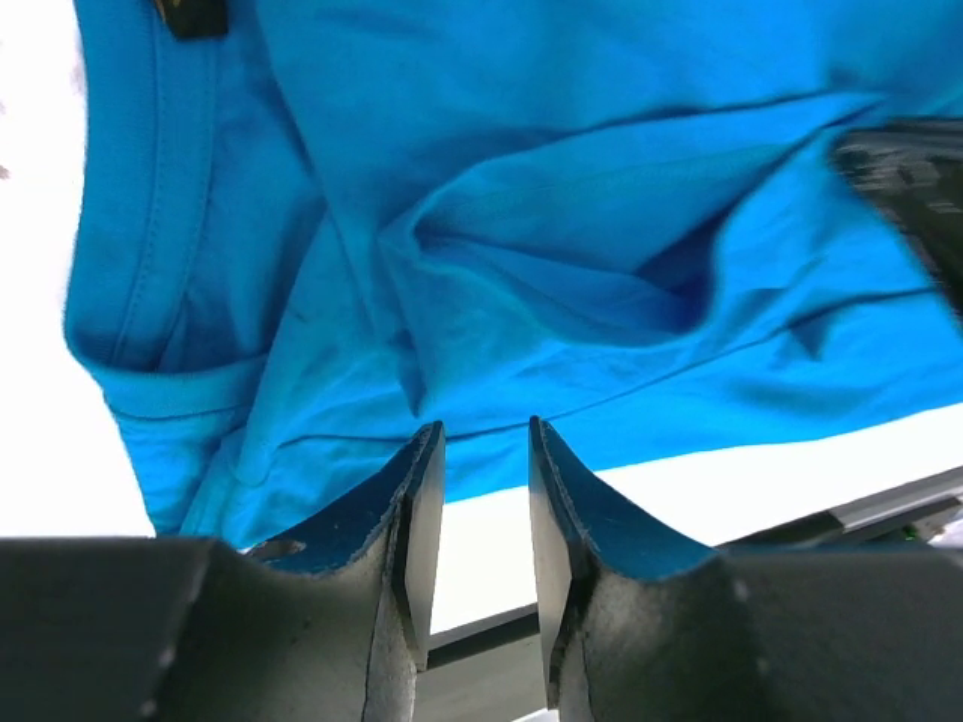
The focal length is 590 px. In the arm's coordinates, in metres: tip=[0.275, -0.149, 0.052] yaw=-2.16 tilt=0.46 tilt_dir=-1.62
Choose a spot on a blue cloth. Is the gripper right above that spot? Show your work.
Blue cloth: pixel (376, 218)
Spot straight below the gripper: (461, 399)
Gap right in the picture ~ -0.015 m
Gap up in the picture ~ 0.049 m
Picture right, in the arm's axes = (cos(yaw), sin(yaw)) = (cos(-2.16), sin(-2.16)) = (-0.556, -0.831)
Picture up, in the arm's axes = (-sin(yaw), cos(yaw)) = (0.831, -0.556)
Move = gap right * picture right + gap up * picture up = -0.015 * (-0.556, -0.831) + 0.049 * (0.831, -0.556) = (0.049, -0.015) m
New position = tip + move = (0.275, -0.149) + (0.049, -0.015) = (0.324, -0.164) m
Distance to move = sqrt(0.049**2 + (-0.015)**2) = 0.051 m
Lined up (within 0.02 m)? 0.051 >= 0.02, so no
